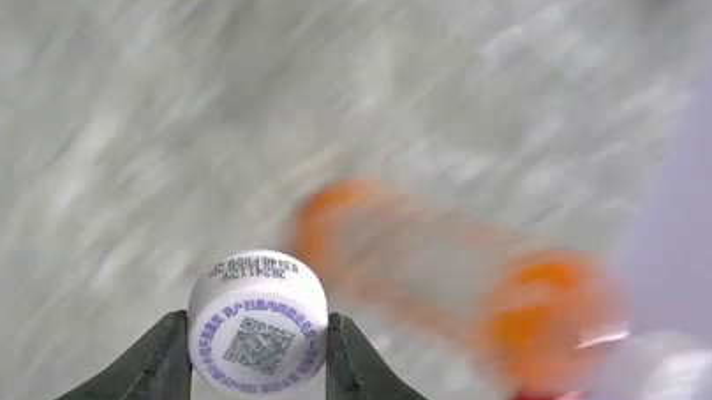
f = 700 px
Q1. Would you mind estimating how wide the orange bottle is?
A1. 0.06 m

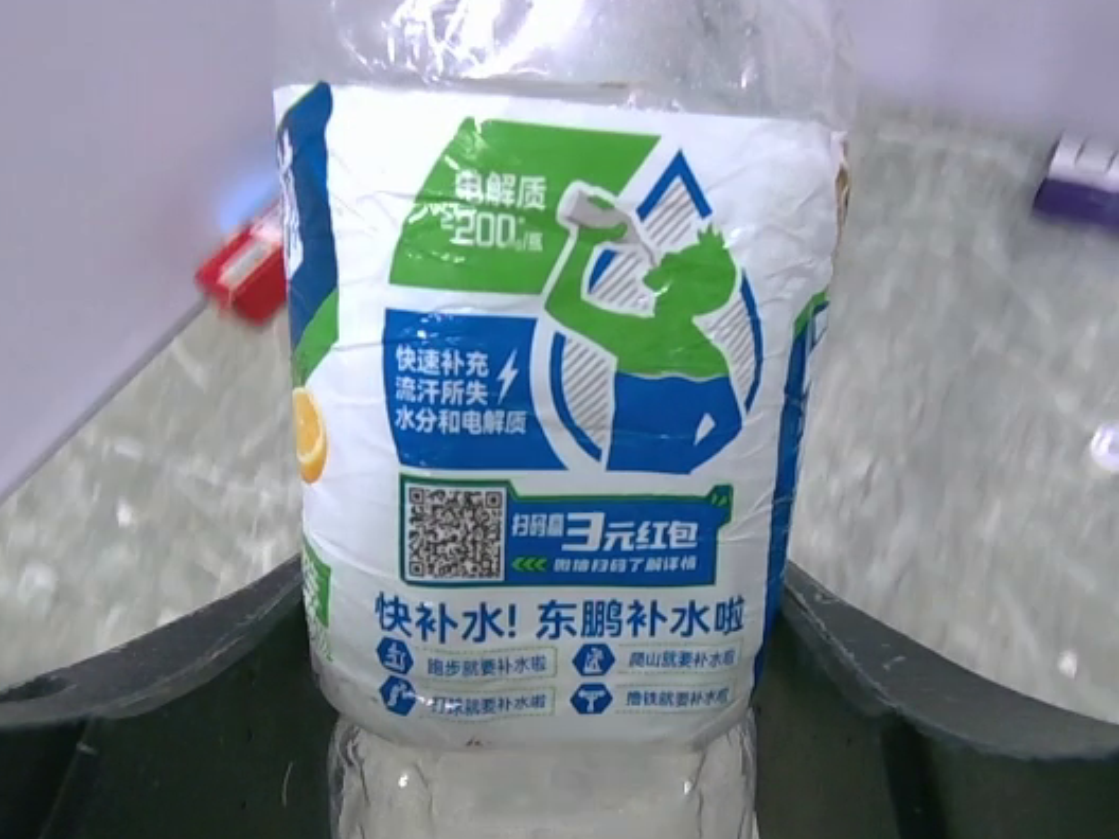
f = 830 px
Q2. Would you mind estimating how wide the QR code is?
A2. 0.01 m

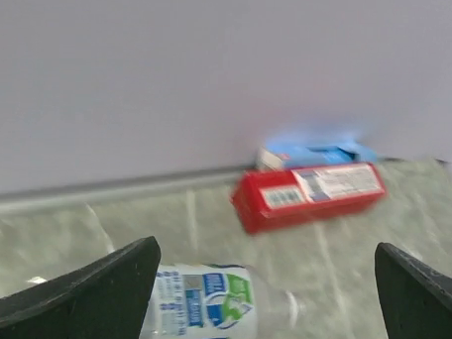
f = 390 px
Q3. Would you mind estimating how wide the red box is?
A3. 0.06 m

